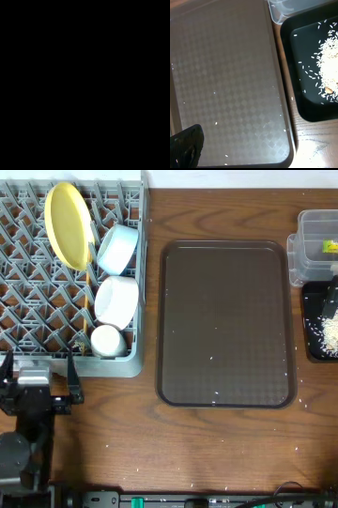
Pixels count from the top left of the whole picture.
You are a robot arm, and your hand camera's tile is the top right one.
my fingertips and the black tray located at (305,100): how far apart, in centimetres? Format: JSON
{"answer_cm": 21.2}
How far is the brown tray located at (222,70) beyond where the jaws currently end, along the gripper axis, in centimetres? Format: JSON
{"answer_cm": 25.5}
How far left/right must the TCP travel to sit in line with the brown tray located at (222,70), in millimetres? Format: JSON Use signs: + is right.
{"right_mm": -126}
